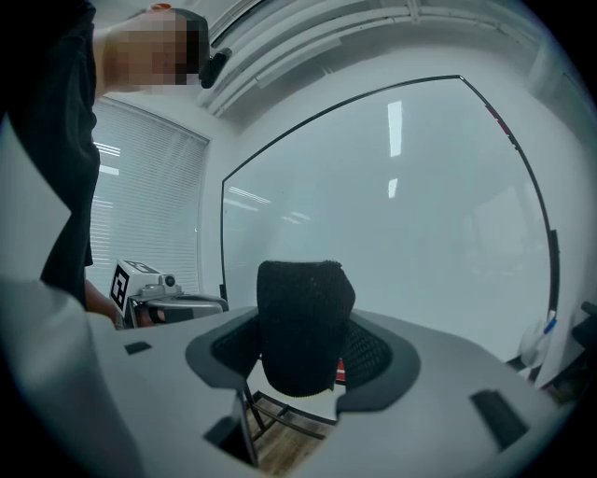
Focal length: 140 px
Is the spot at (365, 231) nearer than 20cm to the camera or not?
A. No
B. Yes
A.
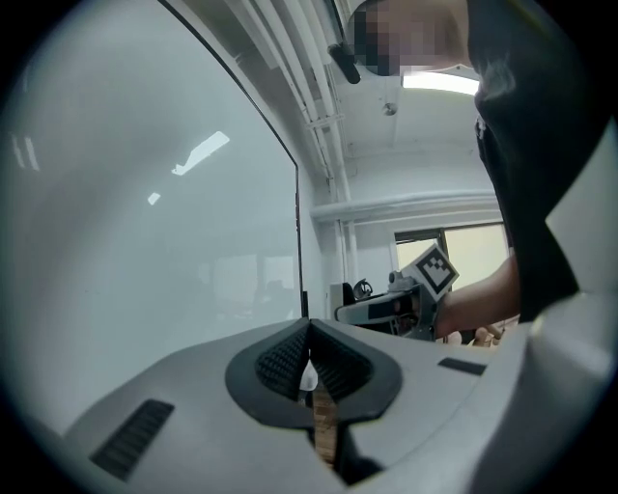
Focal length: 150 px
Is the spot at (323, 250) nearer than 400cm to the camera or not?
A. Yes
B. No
A.
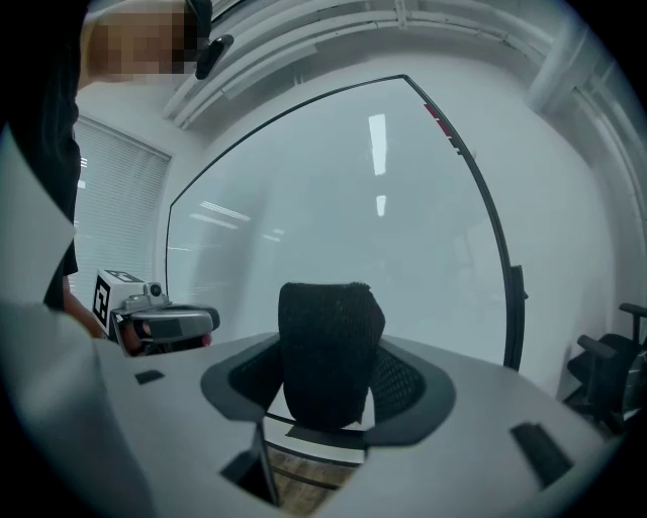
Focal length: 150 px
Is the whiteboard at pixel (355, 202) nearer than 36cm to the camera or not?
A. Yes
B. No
A.
